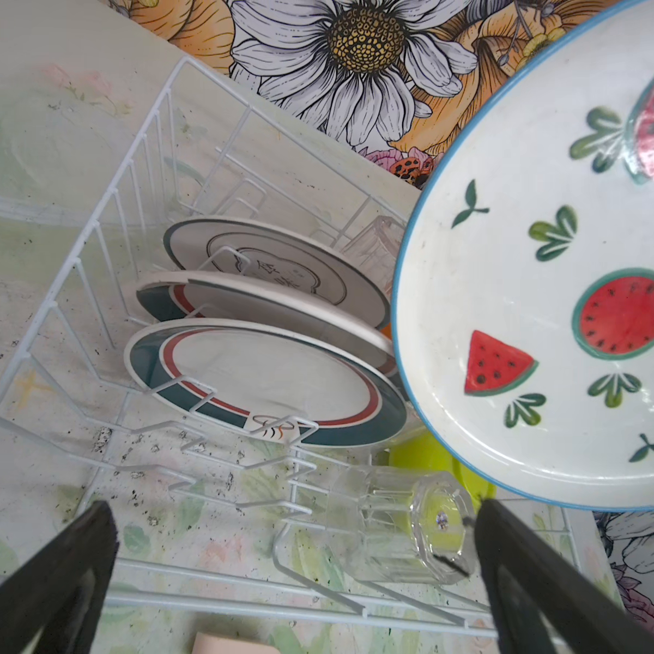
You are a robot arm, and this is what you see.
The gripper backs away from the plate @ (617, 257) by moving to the left.
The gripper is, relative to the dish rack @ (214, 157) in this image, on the right.
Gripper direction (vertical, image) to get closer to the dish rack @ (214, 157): up.
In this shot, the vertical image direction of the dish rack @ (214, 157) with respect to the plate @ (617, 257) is up.
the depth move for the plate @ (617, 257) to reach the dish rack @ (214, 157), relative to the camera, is farther
